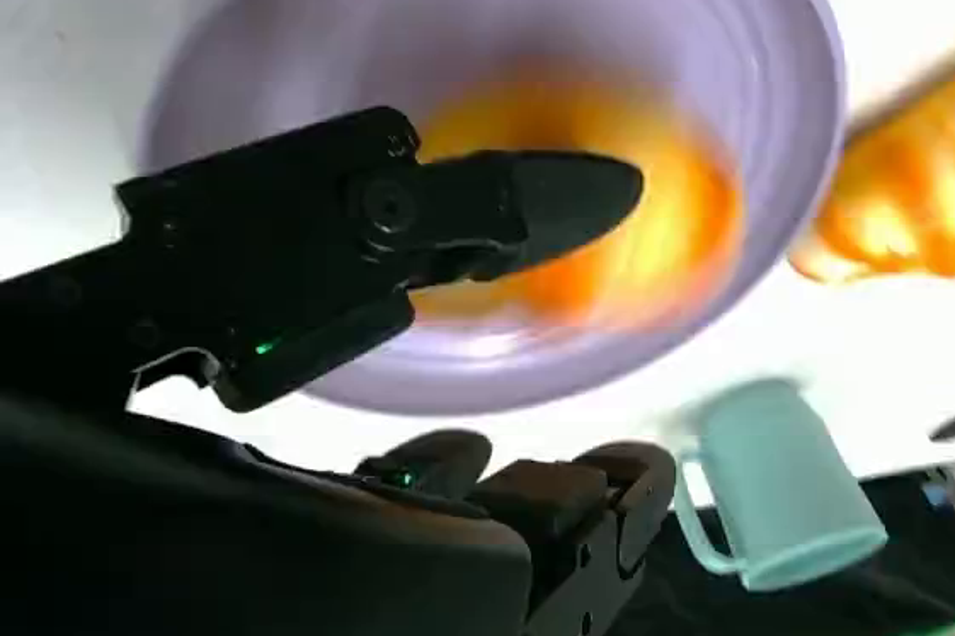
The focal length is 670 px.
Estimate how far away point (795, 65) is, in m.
0.178
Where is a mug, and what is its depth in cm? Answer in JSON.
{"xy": [800, 521], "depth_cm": 32.6}
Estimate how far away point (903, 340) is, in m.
0.372
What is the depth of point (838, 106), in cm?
18.3
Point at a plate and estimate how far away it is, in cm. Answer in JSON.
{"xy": [297, 50], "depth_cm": 16.0}
